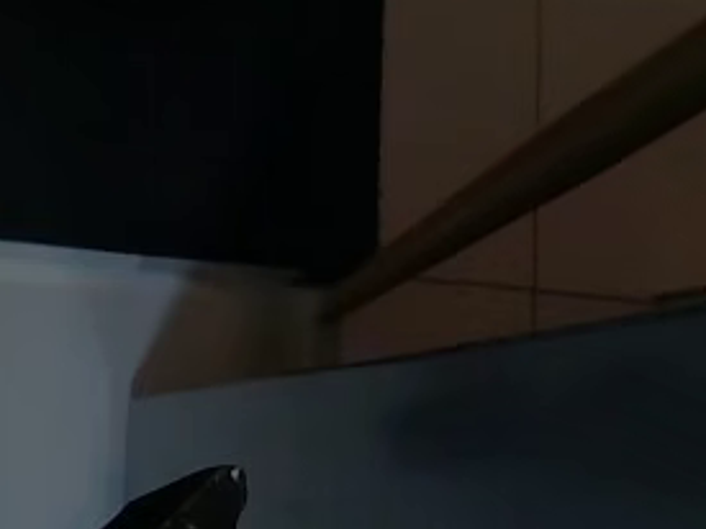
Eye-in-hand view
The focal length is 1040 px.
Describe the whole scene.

This is a dim, slightly blurry view with a long brownish pole running diagonally across a tan surface marked with thin grid lines. A very dark area fills the upper left, and plain bluish-grey surfaces cover the left and bottom. The dark tip of what is probably the gripper pokes in at the lower left.

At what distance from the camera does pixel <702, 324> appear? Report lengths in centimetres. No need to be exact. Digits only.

21

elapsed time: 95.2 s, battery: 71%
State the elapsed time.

95.2 s

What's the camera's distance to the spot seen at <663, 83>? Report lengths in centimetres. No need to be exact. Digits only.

57

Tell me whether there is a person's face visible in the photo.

No

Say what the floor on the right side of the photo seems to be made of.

Tiles, by the look of it

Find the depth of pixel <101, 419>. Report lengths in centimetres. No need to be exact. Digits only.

88

